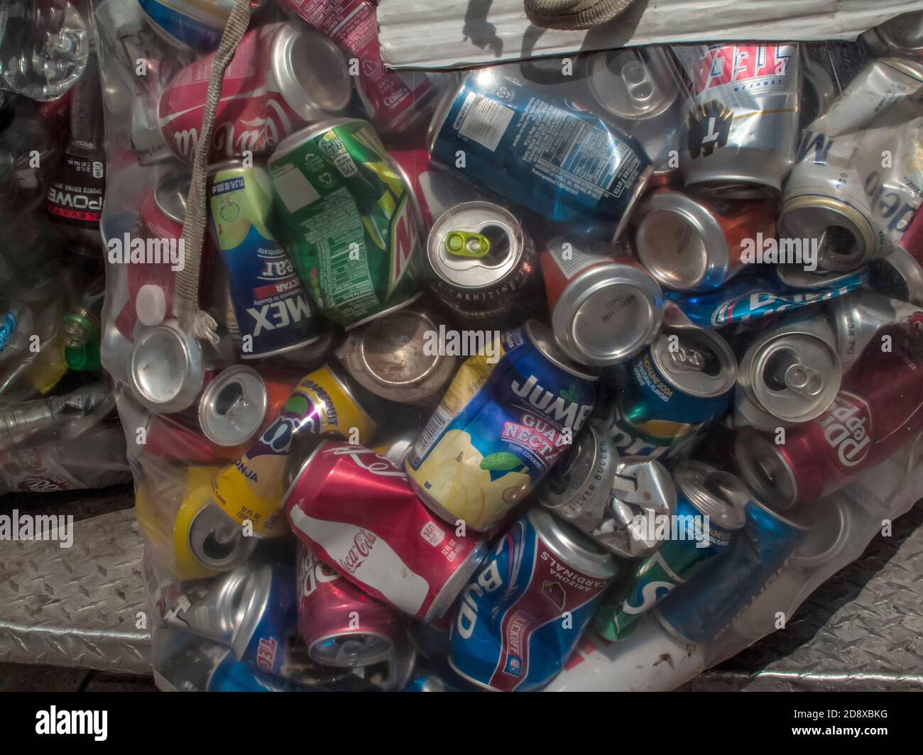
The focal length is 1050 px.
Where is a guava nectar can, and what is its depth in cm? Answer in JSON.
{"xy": [499, 427], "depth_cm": 57.5}
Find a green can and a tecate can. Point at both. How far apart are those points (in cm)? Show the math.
Green can: at (348, 220), depth ≈ 56.8 cm
Tecate can: at (537, 159), depth ≈ 55.6 cm
Difference in the image plane ≈ 10.6 cm
Depth difference = 56.8 - 55.6 = 1.2 cm
Distance = √(difference in the image plane² + depth difference²) = √(10.6² + 1.2²) = 10.7 cm
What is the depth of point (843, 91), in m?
0.564
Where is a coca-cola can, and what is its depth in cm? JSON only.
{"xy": [378, 530], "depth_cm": 59.2}
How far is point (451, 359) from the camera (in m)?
0.606
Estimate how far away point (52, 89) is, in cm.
72.9
